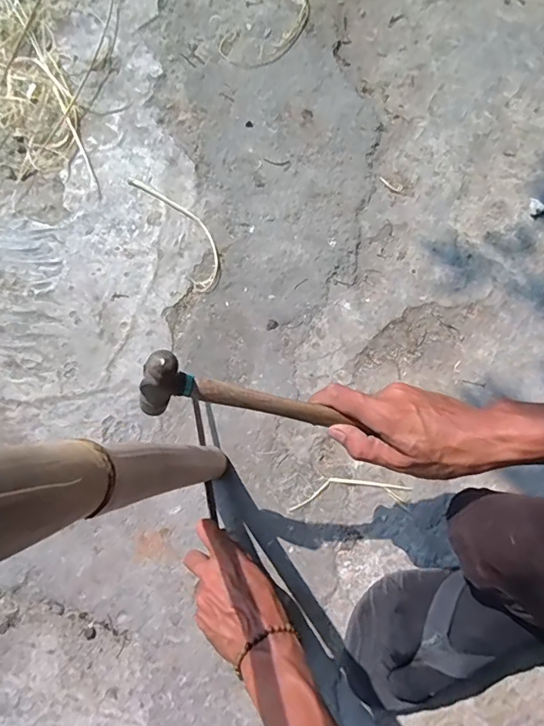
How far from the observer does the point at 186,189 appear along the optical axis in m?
0.66

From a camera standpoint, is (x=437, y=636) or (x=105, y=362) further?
(x=105, y=362)

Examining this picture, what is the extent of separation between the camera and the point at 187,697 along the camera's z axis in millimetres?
532

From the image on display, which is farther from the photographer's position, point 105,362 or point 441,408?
point 105,362

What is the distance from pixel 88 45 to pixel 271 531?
722mm

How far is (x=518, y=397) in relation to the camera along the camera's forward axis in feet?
2.00

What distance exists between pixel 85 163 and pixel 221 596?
57.5cm

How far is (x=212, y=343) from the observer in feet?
2.04

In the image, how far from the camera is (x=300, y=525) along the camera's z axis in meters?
0.58

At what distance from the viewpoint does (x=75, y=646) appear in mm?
552

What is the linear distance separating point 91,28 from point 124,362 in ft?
1.66

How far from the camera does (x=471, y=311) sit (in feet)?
2.08

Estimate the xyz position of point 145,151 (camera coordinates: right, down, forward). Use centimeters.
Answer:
(-17.5, -29.2, 67.5)

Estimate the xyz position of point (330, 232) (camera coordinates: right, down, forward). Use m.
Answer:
(0.077, -0.173, 0.650)

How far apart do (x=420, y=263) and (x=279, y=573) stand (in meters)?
0.42

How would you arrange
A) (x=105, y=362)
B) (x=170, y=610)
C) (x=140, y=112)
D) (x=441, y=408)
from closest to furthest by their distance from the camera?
1. (x=441, y=408)
2. (x=170, y=610)
3. (x=105, y=362)
4. (x=140, y=112)

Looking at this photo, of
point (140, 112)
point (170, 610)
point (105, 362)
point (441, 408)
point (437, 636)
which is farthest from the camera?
point (140, 112)

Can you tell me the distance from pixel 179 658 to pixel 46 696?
152mm

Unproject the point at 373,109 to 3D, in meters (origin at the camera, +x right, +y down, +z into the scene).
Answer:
(0.146, -0.366, 0.706)

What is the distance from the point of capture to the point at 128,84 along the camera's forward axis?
0.70 m

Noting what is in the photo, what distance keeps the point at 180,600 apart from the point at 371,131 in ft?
2.14

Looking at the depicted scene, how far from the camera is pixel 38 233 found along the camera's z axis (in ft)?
2.14

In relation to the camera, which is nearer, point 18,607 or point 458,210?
point 18,607
